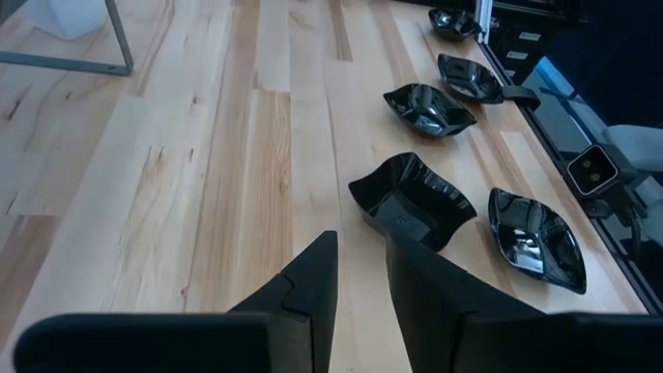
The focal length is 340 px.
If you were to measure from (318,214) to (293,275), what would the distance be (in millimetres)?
221

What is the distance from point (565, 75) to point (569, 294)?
2435mm

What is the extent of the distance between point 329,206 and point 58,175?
22.5 centimetres

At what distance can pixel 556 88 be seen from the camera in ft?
6.796

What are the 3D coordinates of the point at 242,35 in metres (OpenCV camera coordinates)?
(-0.120, -0.204, 0.443)

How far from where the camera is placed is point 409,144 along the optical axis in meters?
0.372

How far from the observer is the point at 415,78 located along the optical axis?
45.6 centimetres

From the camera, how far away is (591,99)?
201.8 cm

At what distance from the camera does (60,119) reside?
30.5 cm

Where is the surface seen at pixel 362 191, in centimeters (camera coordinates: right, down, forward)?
(2.4, 0.1, 28.6)

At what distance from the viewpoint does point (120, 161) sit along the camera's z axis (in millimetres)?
290

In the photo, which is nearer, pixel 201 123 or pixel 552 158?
pixel 201 123

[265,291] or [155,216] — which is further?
[155,216]

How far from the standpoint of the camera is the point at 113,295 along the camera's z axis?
0.739ft

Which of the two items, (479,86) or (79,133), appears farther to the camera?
(479,86)

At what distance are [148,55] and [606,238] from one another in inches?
21.08

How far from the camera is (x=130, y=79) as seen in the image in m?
0.355
